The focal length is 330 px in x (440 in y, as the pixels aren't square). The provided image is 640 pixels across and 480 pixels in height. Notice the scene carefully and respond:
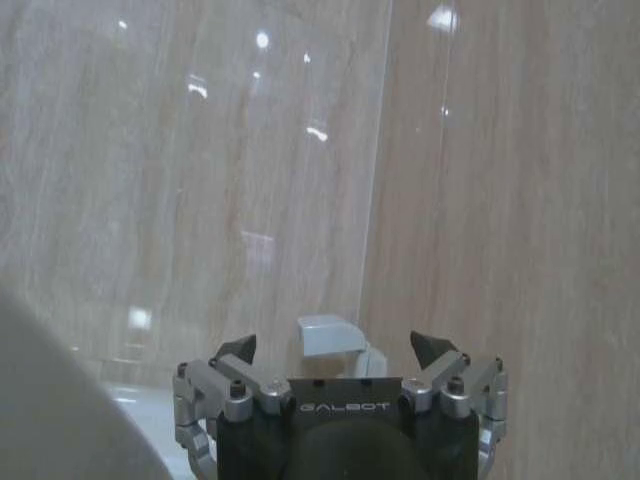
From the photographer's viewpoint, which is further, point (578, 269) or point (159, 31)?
point (159, 31)

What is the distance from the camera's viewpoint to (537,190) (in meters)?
0.349

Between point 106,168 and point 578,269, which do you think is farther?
point 106,168

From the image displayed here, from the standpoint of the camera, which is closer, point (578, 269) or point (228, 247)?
point (578, 269)

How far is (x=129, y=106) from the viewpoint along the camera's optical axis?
60.0cm

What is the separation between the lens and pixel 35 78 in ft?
1.841

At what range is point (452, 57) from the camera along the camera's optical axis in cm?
54.5

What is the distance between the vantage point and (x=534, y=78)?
1.218 ft

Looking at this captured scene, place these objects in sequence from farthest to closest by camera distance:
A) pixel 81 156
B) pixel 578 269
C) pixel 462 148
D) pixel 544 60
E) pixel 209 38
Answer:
pixel 209 38
pixel 81 156
pixel 462 148
pixel 544 60
pixel 578 269

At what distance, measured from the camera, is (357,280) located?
67.8cm

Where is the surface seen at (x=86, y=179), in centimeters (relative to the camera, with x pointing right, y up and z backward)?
(-42.2, 9.3, -56.7)

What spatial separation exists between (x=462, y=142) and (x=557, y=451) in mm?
325

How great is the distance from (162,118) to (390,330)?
0.534 m

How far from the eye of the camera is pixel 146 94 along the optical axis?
0.611 meters

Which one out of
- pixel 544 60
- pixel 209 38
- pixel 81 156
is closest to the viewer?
pixel 544 60

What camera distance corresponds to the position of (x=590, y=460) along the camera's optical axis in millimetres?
267

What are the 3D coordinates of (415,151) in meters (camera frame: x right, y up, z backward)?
(0.179, 0.143, -0.630)

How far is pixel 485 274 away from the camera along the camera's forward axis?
0.408m

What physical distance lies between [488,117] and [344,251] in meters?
0.331

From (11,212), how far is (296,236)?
481 millimetres

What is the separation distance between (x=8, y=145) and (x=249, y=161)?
398mm

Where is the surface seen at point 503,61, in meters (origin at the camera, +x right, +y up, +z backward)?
(0.239, 0.187, -0.425)

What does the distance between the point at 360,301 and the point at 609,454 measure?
0.448 metres
